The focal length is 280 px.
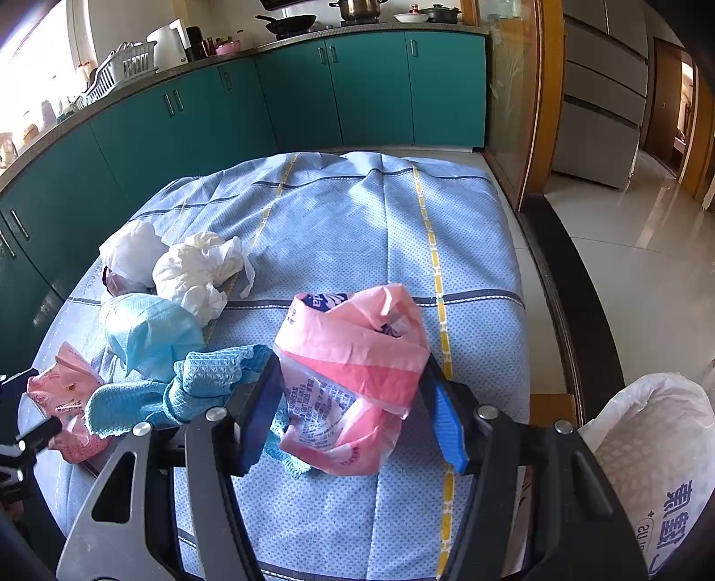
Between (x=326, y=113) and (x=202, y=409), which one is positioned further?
(x=326, y=113)

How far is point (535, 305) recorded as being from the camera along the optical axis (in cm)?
70.5

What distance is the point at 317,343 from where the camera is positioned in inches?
3.67

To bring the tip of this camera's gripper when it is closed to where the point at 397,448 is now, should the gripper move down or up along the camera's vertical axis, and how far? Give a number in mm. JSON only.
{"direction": "down", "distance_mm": 40}

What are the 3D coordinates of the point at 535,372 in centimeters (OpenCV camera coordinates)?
(47.4, 21.4, 58.3)

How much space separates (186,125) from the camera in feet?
2.568

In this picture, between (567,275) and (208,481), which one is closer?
(208,481)

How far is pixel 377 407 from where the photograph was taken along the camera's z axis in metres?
0.090

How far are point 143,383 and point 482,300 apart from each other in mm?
214

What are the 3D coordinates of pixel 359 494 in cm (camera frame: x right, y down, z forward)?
(0.3, 9.5, 10.3)

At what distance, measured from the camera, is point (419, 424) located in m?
0.122

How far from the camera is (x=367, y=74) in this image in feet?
3.692

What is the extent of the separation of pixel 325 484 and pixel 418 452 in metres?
0.047

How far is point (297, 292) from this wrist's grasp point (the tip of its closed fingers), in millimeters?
80

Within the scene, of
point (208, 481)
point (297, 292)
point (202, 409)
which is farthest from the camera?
point (297, 292)

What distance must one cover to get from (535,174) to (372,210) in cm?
115.4

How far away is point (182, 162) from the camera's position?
818 millimetres

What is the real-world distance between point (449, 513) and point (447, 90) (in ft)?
5.308

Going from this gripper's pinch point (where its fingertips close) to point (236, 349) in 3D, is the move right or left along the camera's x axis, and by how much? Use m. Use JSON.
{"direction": "left", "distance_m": 0.060}

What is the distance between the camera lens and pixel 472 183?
0.834ft

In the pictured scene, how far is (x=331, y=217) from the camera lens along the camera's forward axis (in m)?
0.242

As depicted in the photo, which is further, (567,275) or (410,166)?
(567,275)

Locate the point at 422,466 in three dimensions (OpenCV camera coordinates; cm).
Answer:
(3.2, 8.3, 10.8)

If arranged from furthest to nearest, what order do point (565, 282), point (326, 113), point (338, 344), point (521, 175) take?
1. point (326, 113)
2. point (521, 175)
3. point (565, 282)
4. point (338, 344)

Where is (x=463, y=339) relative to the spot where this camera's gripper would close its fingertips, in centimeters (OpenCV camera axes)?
(6.2, -0.8, 2.0)

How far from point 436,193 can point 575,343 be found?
698 mm

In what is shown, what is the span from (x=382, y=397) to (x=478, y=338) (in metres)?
0.086
